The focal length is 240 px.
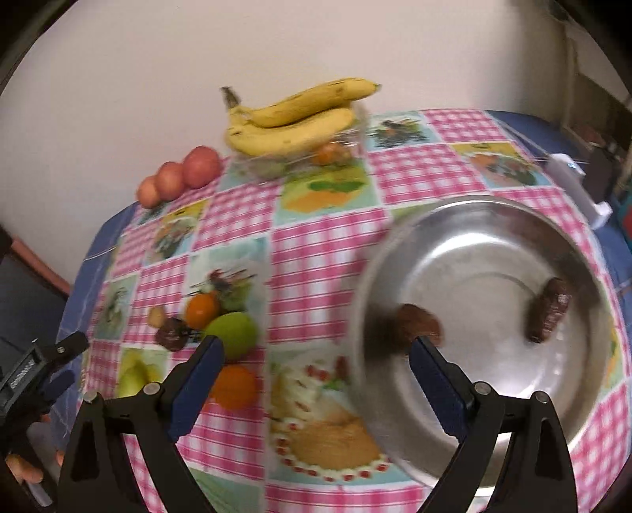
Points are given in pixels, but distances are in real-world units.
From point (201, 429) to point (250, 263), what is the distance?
7.05 inches

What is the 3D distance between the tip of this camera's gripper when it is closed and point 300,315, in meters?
0.08

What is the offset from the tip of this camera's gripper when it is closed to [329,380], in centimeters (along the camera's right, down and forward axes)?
(1.0, 4.7, 4.2)

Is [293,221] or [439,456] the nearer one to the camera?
[439,456]

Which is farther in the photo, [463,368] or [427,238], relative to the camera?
[427,238]

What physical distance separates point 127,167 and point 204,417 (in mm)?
588

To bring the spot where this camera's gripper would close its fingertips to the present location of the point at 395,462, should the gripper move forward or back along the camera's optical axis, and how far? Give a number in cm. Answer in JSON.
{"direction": "back", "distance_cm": 2.6}

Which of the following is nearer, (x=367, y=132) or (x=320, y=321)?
(x=320, y=321)

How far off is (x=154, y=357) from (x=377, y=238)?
28.2 centimetres

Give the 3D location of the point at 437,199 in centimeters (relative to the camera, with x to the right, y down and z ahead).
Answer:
(12.5, -7.3, 21.7)

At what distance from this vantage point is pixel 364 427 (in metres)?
0.15

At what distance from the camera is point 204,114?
1.168 feet

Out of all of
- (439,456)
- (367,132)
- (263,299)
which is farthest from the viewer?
(367,132)

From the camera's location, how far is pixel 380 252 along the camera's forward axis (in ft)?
0.58

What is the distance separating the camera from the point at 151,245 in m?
0.34

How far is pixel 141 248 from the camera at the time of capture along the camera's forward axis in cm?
35.2

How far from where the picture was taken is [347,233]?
23.0 cm

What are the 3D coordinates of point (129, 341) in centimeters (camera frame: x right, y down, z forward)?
(-25.6, 9.8, 25.3)

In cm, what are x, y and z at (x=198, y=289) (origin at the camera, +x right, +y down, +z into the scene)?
(-13.5, 2.2, 25.8)

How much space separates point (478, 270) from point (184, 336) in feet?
0.93

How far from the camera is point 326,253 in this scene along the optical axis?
8.99 inches

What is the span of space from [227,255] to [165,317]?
109mm

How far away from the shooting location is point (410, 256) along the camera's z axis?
186 mm

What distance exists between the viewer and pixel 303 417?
0.528ft

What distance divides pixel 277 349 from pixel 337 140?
0.24 m

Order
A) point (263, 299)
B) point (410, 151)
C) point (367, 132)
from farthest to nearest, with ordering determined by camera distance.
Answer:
point (367, 132)
point (410, 151)
point (263, 299)

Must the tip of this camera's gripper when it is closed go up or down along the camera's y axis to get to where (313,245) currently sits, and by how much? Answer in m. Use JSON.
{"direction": "up", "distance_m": 0.062}
